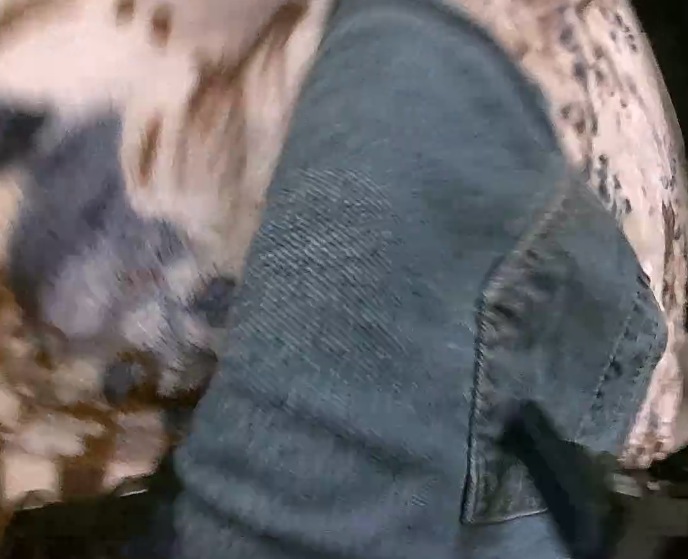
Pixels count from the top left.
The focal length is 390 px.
Point <373, 107> appears at a camera distance of 0.105 m.
Of the two, point <344, 104> and point <223, 517>, the one nearest the camera is point <223, 517>.
Comparing point <287, 438> with point <358, 83>, the object at greater depth is point <358, 83>.
Straight-line distance, point <310, 355> to point <344, 104>: 0.071 m.
From the lens, point <310, 355> is about 0.088 m away.
Looking through the camera, point <213, 514> is about 0.074 m away.
